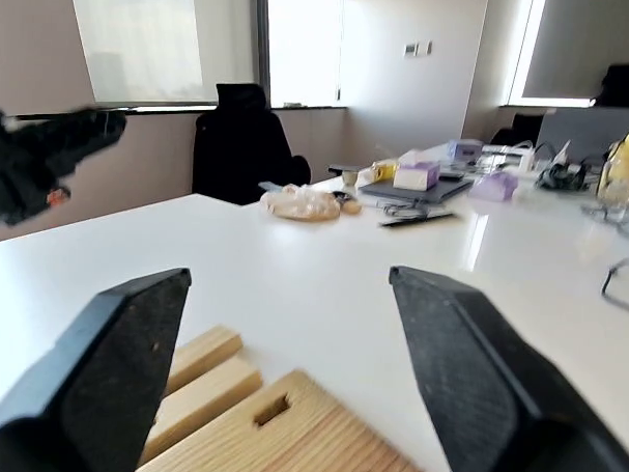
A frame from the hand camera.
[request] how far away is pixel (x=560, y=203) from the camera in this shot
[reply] Approximately 34.3 inches.
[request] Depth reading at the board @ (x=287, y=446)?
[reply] Approximately 8.9 inches.
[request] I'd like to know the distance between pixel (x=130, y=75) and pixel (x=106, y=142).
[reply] Approximately 60.7 inches.
